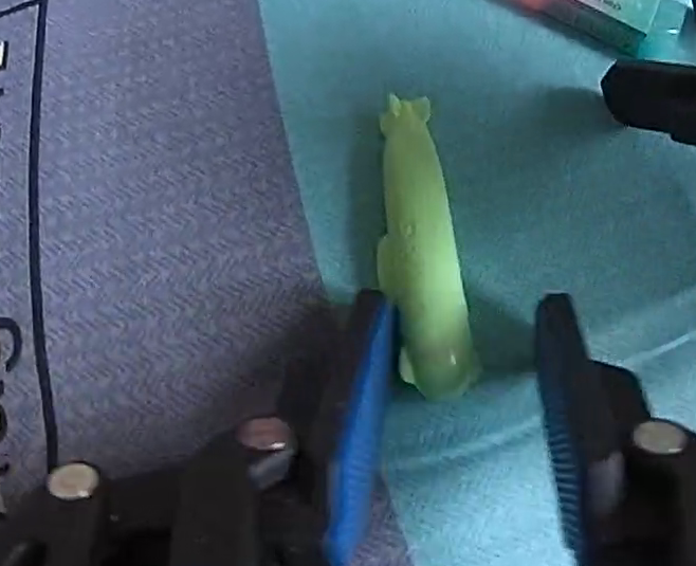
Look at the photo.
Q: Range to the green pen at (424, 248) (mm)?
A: roughly 128 mm
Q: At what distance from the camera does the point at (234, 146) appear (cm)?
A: roughly 14.7 cm
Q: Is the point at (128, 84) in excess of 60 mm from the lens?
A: yes
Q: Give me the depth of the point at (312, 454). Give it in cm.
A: roughly 7.9 cm
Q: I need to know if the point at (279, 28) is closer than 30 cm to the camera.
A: yes
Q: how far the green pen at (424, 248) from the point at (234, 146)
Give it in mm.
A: roughly 52 mm
